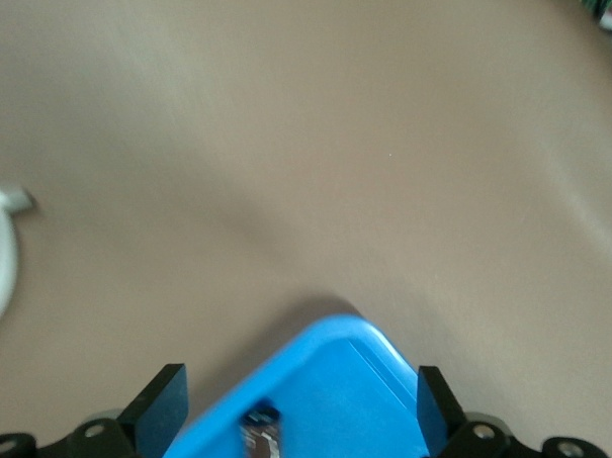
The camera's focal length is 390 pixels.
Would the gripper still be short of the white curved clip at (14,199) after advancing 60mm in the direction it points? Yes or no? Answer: yes
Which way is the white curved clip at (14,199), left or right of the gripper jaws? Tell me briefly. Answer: Going by the photo, left.
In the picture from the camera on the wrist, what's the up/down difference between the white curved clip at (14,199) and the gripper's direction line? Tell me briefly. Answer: Target offset 80mm up.
